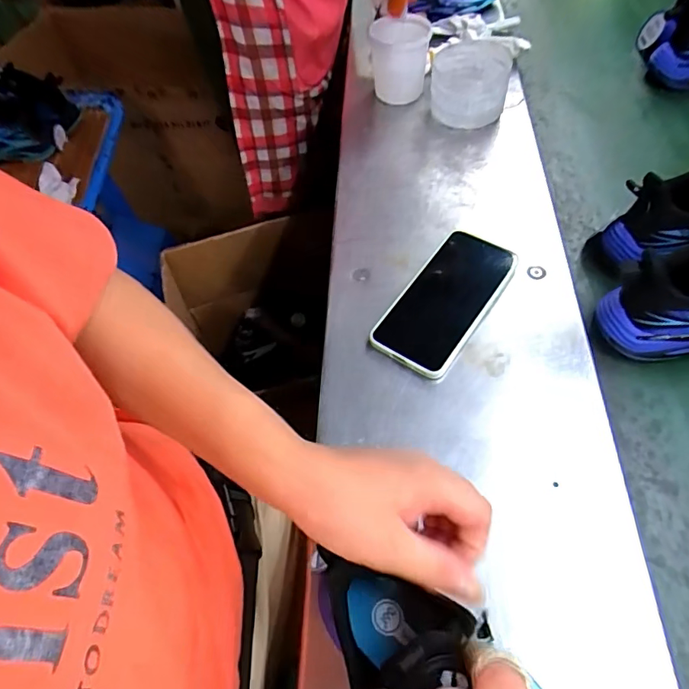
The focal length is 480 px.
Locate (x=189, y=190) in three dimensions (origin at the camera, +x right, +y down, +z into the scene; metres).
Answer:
(-0.413, -0.409, 1.291)

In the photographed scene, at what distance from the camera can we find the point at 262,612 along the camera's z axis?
376 mm

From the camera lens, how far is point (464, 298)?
451 millimetres

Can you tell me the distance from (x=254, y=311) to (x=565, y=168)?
0.61 meters

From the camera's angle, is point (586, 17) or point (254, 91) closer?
point (254, 91)

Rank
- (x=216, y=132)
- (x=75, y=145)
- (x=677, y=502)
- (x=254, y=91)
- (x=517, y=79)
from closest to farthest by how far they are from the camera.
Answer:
1. (x=677, y=502)
2. (x=517, y=79)
3. (x=254, y=91)
4. (x=75, y=145)
5. (x=216, y=132)

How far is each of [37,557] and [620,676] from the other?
13.54 inches

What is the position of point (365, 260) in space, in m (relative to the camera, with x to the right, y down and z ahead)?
(0.022, -0.089, 0.510)

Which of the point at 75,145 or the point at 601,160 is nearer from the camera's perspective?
the point at 601,160

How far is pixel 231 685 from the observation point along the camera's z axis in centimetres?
30.6

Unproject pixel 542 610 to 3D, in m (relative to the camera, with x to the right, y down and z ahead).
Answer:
(0.135, 0.181, 0.330)

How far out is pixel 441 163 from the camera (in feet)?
1.89

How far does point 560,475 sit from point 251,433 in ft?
0.83

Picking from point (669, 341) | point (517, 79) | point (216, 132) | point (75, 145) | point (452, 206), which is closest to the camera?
point (669, 341)

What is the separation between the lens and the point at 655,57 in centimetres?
63.7

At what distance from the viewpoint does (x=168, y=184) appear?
128.0 cm

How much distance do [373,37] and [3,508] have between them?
653 mm

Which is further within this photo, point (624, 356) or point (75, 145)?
point (75, 145)

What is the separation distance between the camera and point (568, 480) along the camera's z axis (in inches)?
14.61

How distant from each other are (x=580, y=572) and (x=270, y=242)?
730 millimetres

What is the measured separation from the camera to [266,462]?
245mm

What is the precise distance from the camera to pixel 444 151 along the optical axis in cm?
58.8

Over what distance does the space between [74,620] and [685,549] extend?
396 millimetres
